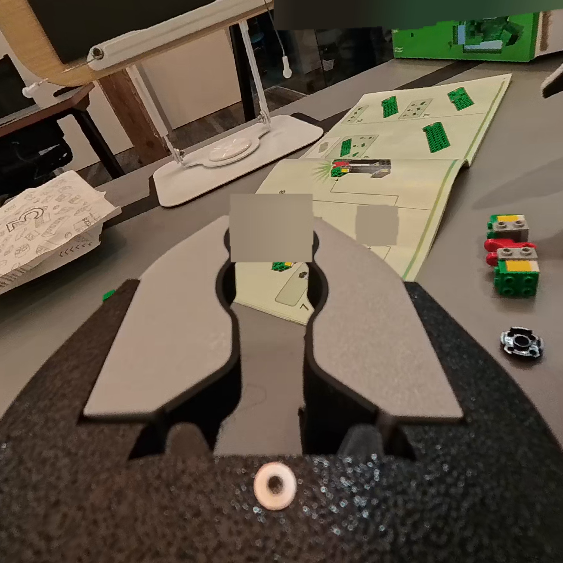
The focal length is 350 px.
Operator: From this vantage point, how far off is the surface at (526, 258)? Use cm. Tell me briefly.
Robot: The estimated depth of the surface at (526, 258) from the camera is 18.0 centimetres.
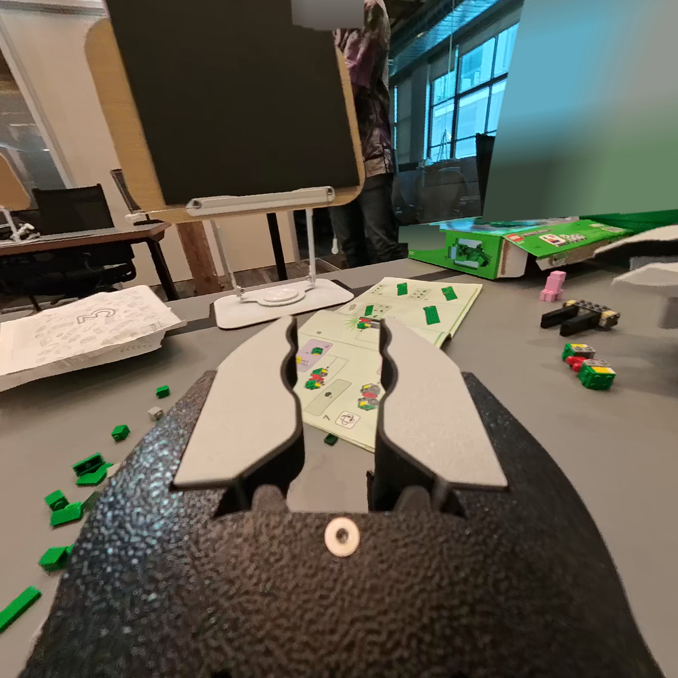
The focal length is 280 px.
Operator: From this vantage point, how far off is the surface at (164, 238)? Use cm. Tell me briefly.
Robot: The estimated depth of the surface at (164, 238) from the camera is 329.3 centimetres.
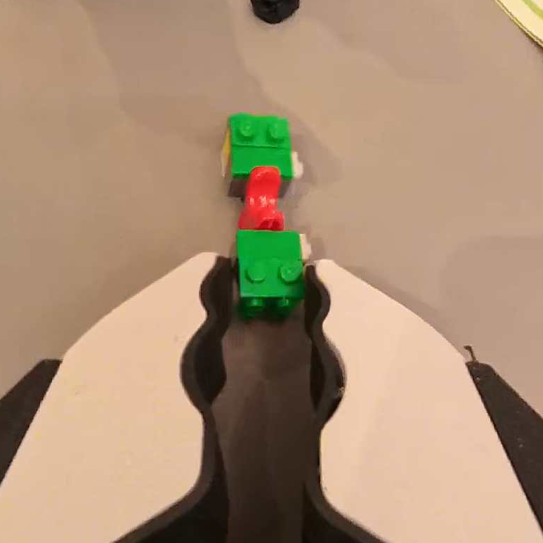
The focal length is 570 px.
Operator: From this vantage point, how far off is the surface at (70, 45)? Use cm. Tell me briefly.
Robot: The estimated depth of the surface at (70, 45) from the camera is 19.8 centimetres.
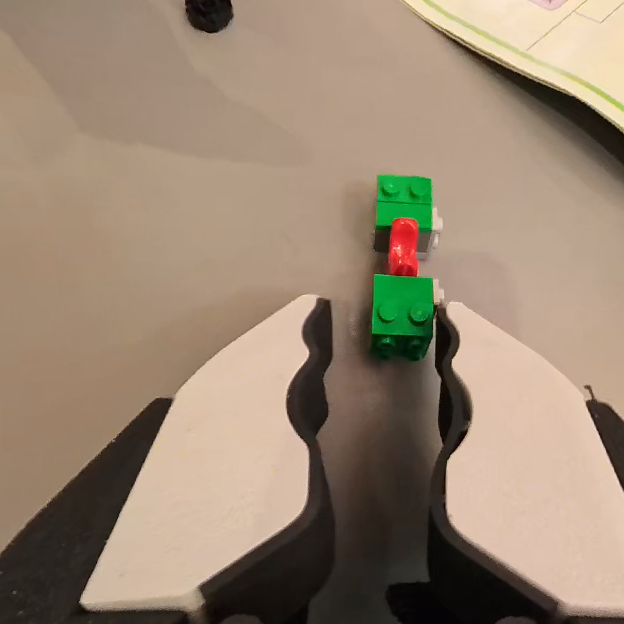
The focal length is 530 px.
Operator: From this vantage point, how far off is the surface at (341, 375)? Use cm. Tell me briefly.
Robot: The estimated depth of the surface at (341, 375) from the camera is 15.2 centimetres.
